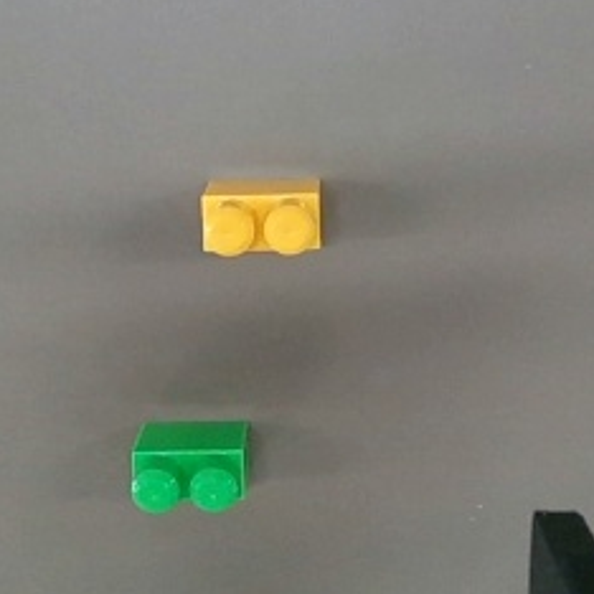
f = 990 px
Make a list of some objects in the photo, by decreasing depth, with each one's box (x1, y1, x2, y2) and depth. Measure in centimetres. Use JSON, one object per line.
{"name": "green toy brick", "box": [132, 421, 251, 513], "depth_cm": 54.2}
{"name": "yellow toy brick", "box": [201, 178, 322, 256], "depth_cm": 50.7}

